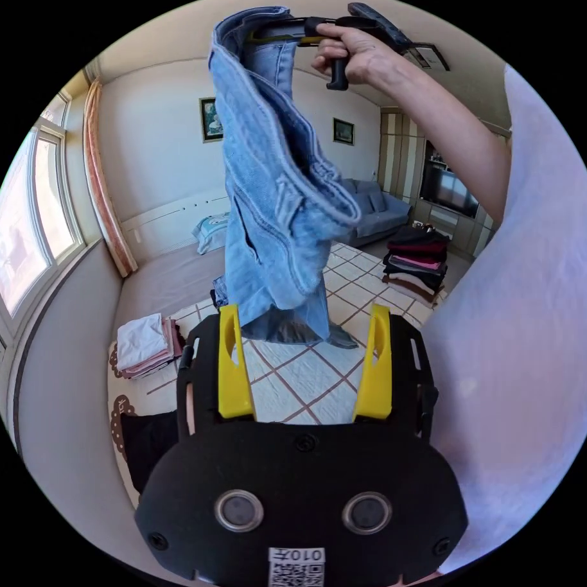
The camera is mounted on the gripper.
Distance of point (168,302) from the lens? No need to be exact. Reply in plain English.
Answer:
The distance from the camera to point (168,302) comes out to 1.2 metres.
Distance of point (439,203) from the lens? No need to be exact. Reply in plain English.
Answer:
The distance from the camera to point (439,203) comes out to 3.1 metres.
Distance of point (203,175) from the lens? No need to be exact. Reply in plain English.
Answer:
The distance from the camera to point (203,175) comes out to 2.0 metres.
